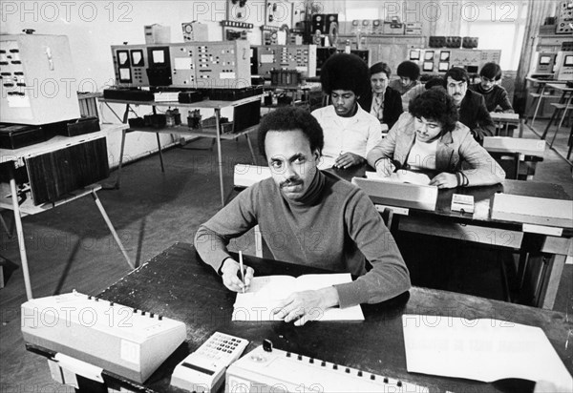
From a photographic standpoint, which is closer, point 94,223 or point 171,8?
point 94,223

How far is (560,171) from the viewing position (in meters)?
4.92

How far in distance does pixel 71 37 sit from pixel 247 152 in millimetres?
2425

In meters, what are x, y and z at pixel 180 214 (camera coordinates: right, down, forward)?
(-0.91, 0.15, 3.64)

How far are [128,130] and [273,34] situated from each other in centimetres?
416

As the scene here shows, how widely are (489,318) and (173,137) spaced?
5.50 metres

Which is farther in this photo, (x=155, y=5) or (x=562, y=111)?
(x=562, y=111)

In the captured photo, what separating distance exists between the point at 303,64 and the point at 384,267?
17.3ft

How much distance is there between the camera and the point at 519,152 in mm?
2988

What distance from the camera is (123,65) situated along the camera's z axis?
4.45 metres

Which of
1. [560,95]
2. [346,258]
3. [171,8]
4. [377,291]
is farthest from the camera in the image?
[560,95]

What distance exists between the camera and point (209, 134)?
3834 millimetres

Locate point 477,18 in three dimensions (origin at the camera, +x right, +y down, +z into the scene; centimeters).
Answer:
(388, -363, 872)

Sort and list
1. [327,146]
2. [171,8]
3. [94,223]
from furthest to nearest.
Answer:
[171,8]
[94,223]
[327,146]

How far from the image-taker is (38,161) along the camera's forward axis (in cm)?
213

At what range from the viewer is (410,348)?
94 cm

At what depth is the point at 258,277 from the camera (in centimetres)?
126

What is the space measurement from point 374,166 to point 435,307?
147 centimetres

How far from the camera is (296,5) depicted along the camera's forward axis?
30.2ft

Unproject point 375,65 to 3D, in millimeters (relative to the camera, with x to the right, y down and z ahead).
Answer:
(877, -1290, 4203)

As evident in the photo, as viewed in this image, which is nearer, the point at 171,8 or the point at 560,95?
the point at 171,8

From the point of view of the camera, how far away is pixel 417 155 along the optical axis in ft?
8.02

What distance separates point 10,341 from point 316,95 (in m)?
5.33
